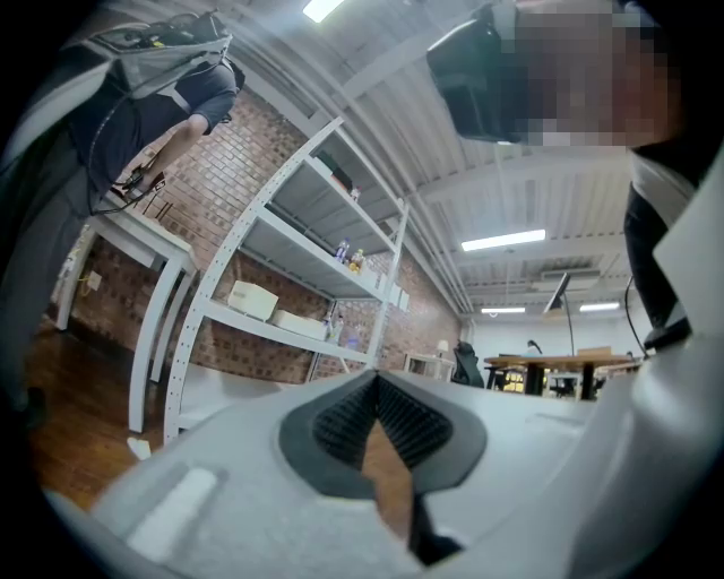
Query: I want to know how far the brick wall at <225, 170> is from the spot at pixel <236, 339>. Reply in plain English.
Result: 1.24 metres
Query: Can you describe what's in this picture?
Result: A wide fisheye view from a gripper shows a workshop-like room with metal shelving, tables, wall and ceiling lights, and people standing close by on either side.
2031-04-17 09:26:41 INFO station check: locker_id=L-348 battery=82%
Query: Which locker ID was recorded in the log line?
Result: L-348
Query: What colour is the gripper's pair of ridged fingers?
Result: Black
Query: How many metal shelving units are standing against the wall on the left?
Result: One
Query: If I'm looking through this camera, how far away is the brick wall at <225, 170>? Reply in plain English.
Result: 0.89 metres or so.
